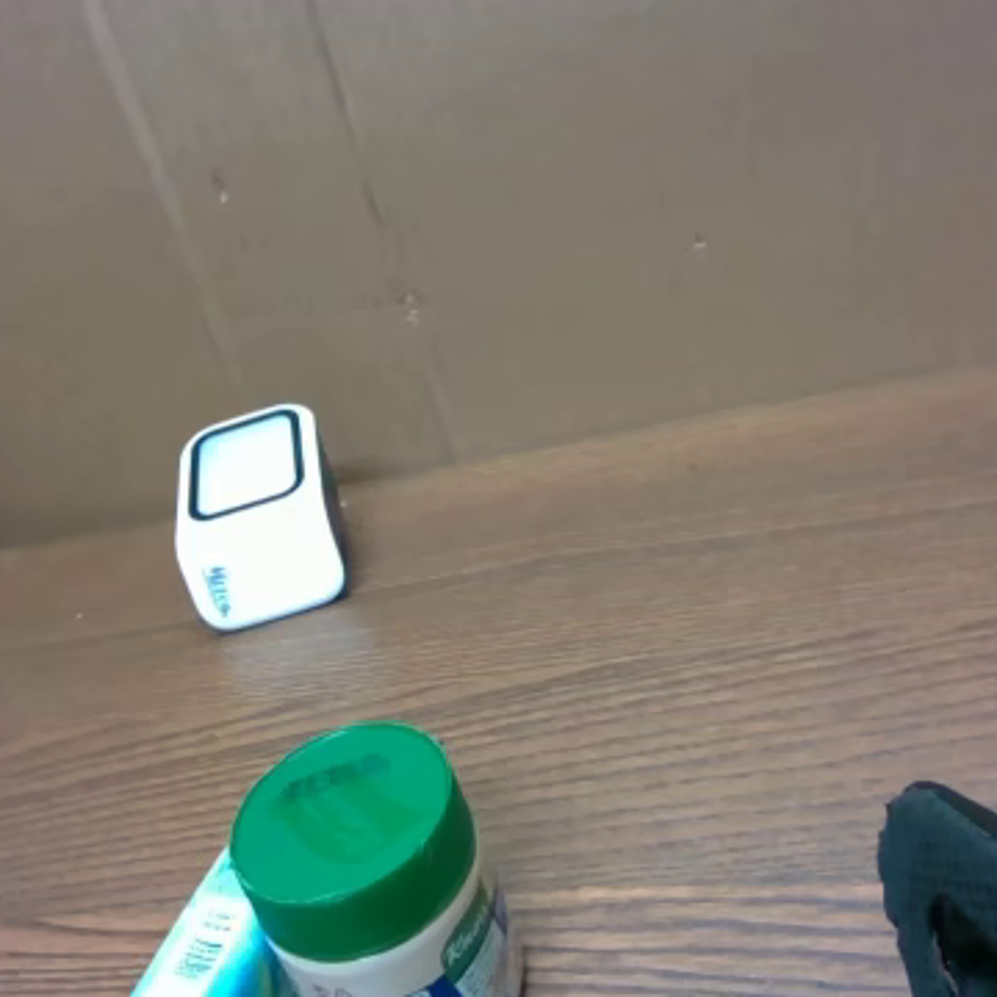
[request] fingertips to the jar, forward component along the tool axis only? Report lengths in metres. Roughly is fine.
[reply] 0.10 m.
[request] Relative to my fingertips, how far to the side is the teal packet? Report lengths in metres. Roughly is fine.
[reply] Left 0.07 m.
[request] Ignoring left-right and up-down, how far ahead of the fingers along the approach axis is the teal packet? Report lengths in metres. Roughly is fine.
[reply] 0.11 m.
